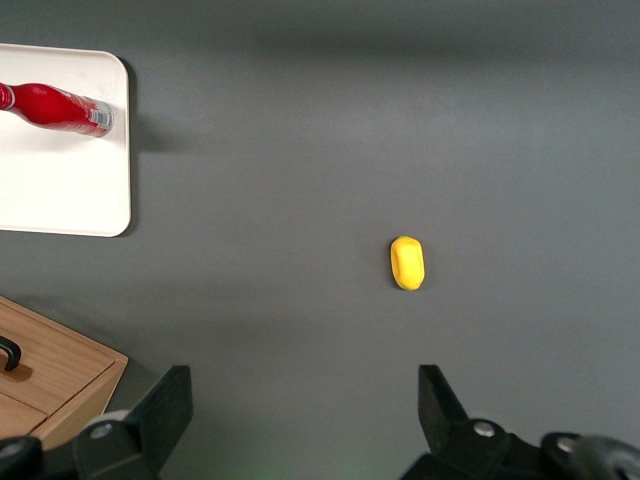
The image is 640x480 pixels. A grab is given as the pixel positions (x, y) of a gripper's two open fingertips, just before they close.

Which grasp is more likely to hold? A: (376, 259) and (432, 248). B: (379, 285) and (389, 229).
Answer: A

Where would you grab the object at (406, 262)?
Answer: [[384, 263], [426, 259]]

